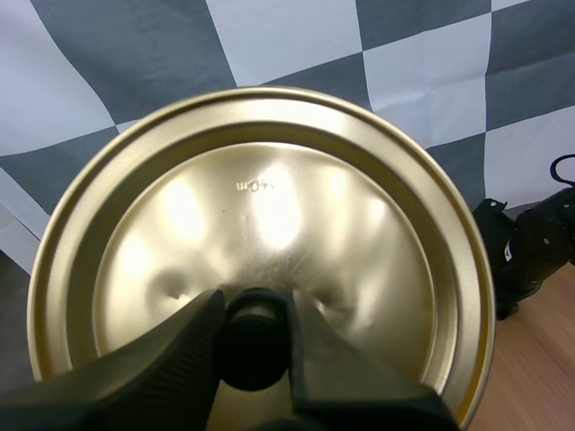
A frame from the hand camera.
depth from camera for pixel <244, 26>
Answer in millimeters.
Answer:
384 millimeters
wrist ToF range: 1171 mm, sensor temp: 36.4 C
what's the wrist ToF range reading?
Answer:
The wrist ToF range reads 1171 mm.
How far back from the lens is the spot at pixel <261, 233>, in millimeters?
Answer:
149 millimeters
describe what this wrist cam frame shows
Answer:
A round gold-coloured metal dish or lid fills most of the view over a creased dark-and-white checkered sheet, with dark gripper parts at the bottom and a black object on a wood-look surface at the right.
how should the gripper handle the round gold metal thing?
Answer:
Hold it by the rim with a light grip, since the thin-looking metal already seems dented.
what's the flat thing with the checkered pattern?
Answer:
a creased checkered sheet or cloth
How long would a straight line from the spot at pixel <261, 233> to pixel <260, 144> be, in millimeters?
Answer:
40 millimeters
